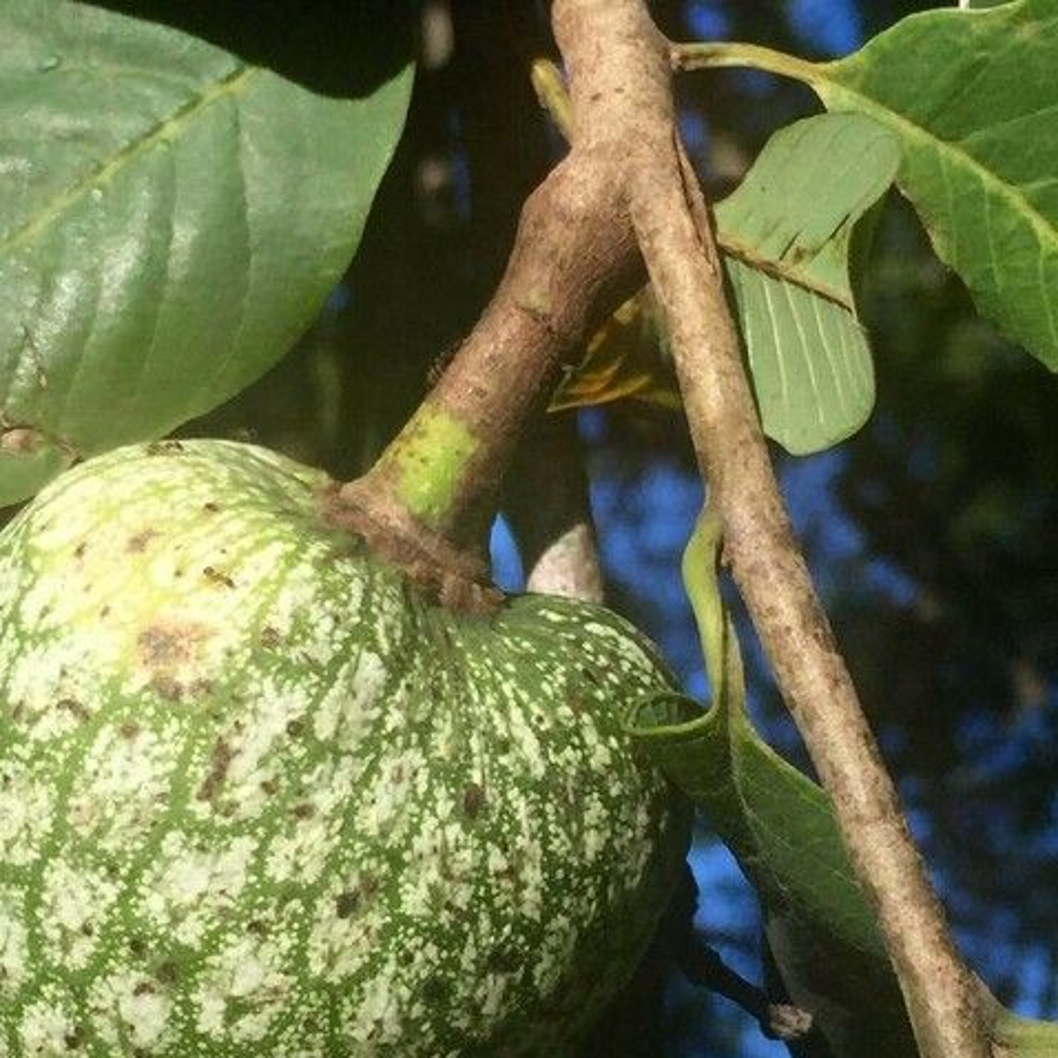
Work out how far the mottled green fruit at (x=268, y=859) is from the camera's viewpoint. 35.4cm.
